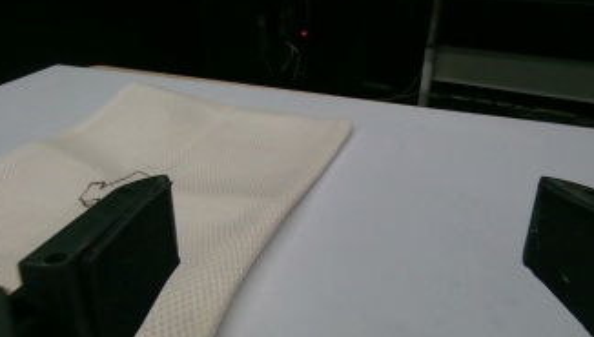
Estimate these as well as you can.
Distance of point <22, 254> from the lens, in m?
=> 0.27 m
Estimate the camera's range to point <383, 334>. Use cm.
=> 21 cm
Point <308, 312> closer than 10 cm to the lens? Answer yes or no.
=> no
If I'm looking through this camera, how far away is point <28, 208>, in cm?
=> 32 cm
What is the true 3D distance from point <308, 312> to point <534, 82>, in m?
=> 1.56 m
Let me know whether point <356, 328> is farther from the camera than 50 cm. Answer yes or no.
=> no
